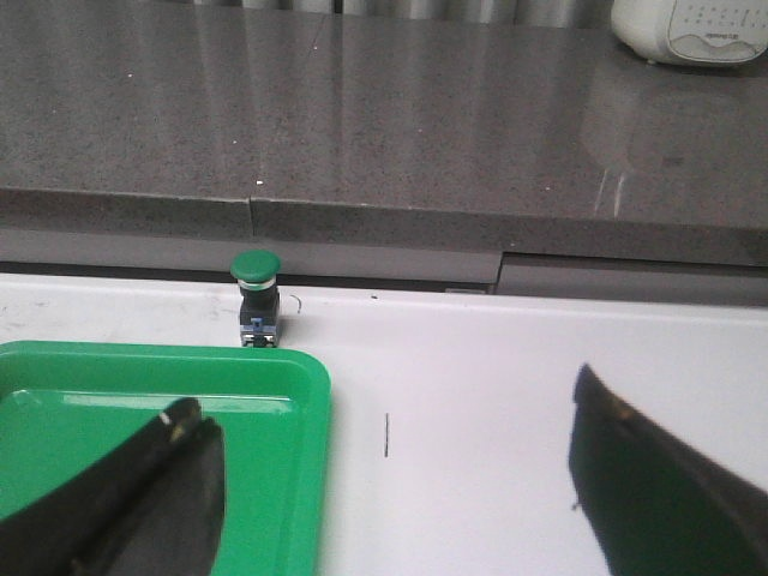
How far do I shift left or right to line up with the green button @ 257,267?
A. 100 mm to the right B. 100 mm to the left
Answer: B
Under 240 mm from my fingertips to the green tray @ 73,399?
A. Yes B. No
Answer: B
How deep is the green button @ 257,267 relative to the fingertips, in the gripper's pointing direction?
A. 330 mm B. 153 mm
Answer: A
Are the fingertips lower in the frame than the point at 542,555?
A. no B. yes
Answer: A
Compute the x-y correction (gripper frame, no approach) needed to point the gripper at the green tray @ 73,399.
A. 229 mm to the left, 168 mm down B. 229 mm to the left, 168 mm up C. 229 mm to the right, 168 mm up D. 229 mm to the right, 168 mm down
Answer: A
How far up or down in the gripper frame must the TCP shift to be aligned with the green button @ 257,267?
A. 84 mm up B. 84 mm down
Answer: B
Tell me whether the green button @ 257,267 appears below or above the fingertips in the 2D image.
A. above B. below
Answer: A
